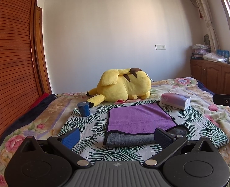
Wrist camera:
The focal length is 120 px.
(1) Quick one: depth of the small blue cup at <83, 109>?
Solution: Roughly 57.7cm from the viewpoint.
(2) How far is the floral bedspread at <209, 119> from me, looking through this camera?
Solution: About 41.5cm from the camera.
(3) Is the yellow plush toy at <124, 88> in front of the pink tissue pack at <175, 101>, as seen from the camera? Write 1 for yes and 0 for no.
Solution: 0
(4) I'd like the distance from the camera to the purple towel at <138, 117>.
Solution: Looks like 51.0cm.
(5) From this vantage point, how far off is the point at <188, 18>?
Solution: That's 145.1cm.
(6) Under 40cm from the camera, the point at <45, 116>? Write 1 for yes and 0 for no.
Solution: 0
